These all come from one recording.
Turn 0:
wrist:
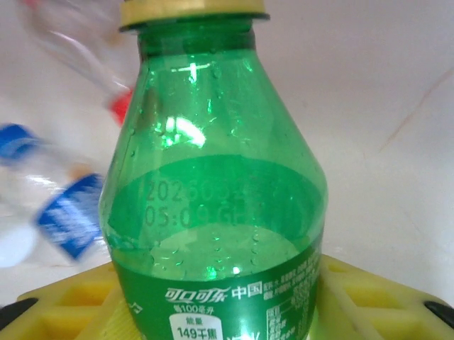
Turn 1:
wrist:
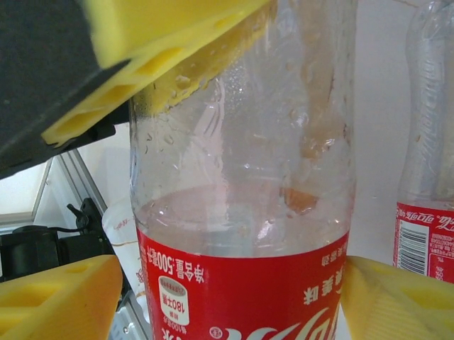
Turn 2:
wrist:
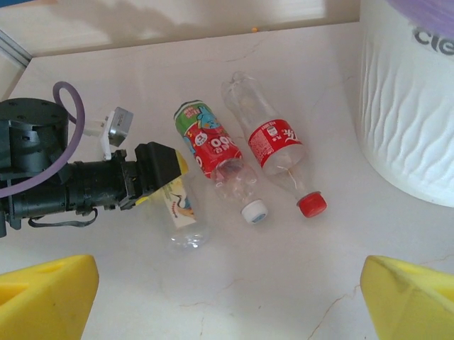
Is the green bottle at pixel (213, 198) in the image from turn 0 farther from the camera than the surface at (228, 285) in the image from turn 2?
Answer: no
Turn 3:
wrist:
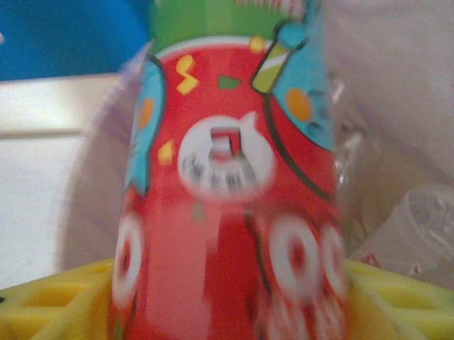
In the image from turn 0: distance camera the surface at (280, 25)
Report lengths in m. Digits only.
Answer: 0.188
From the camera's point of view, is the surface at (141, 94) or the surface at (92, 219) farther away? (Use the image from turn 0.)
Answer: surface at (92, 219)
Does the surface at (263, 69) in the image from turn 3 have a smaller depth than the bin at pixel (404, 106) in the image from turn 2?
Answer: yes
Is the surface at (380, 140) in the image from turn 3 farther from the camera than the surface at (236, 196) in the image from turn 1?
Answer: yes
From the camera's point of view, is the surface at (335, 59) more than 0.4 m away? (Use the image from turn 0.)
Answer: no
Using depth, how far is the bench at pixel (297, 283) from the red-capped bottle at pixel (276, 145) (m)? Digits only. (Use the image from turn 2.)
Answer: 0.168
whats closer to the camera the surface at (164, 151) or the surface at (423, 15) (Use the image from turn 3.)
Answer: surface at (164, 151)
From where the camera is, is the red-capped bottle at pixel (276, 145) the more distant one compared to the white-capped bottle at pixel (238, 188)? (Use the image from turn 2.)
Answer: no
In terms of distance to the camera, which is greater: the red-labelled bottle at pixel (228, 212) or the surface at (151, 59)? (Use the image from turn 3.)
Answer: surface at (151, 59)
